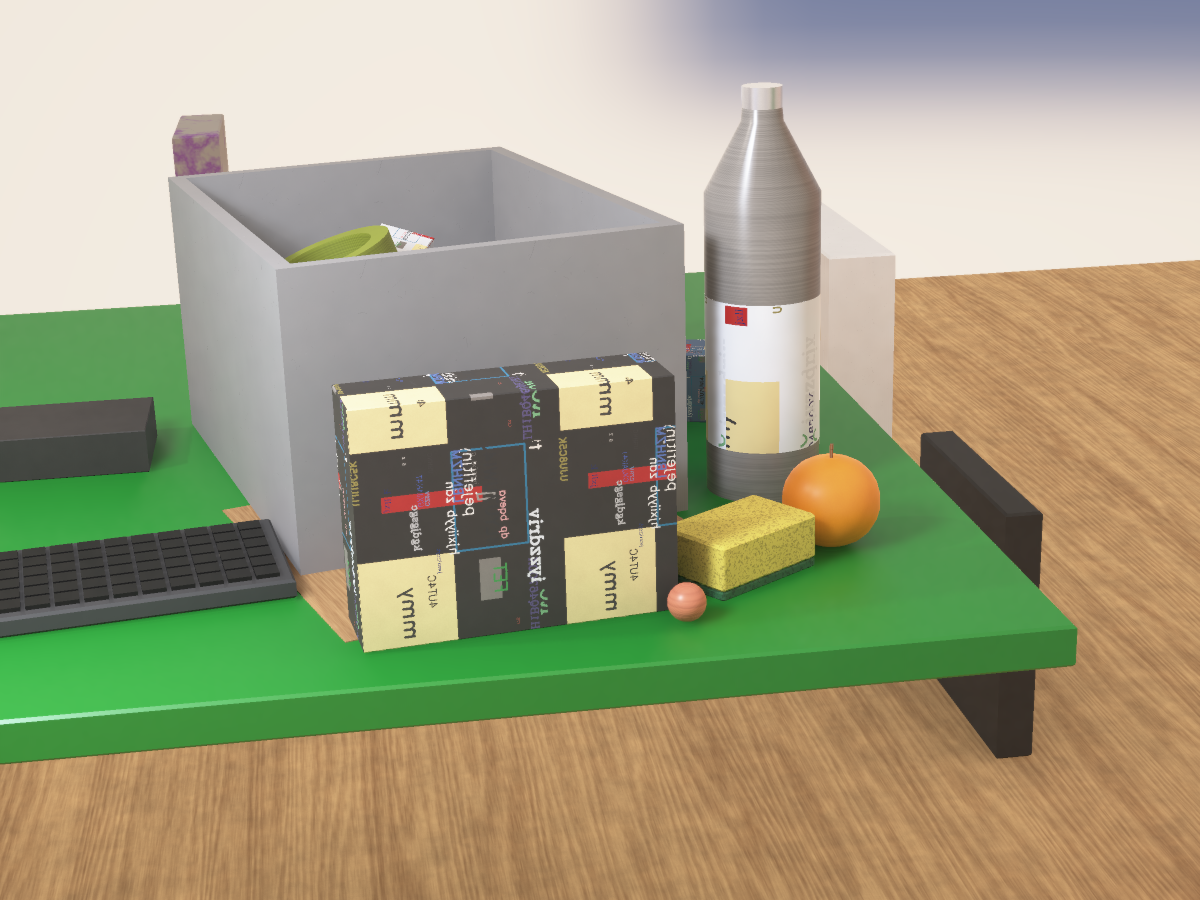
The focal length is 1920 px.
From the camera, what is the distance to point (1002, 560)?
1.345 meters

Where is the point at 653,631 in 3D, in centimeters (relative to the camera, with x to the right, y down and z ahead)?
(3.5, 11.8, 124.4)

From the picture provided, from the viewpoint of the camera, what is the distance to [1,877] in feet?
9.209

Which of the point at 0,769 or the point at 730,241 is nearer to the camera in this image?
the point at 730,241

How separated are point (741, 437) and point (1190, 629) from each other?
2.316 meters

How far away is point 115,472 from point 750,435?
1.730 ft

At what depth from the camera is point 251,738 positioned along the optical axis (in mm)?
1172

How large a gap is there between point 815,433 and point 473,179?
44.1 cm

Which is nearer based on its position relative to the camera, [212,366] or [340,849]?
[212,366]

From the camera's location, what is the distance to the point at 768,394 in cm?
144.2

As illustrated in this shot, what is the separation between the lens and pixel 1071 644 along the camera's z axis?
1238 millimetres

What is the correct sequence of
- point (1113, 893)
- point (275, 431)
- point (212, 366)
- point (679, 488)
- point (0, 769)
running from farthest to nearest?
1. point (0, 769)
2. point (1113, 893)
3. point (212, 366)
4. point (679, 488)
5. point (275, 431)

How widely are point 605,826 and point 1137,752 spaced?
87.5 centimetres

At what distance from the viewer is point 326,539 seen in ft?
4.437

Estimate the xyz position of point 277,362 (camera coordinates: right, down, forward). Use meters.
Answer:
(-0.222, -0.060, 1.322)

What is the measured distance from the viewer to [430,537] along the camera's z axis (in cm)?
121.1

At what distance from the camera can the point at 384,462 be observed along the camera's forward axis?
1188mm
